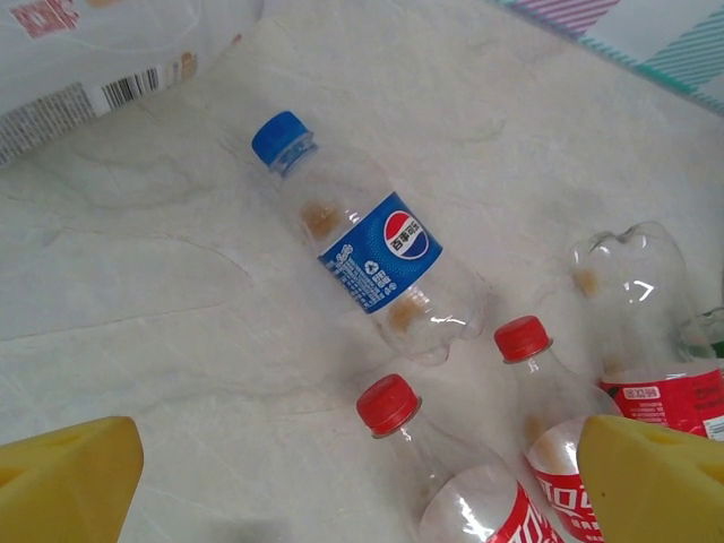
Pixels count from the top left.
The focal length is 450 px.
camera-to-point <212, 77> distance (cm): 27
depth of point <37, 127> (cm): 19
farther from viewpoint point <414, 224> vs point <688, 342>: point <688, 342>
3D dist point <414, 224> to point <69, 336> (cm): 18
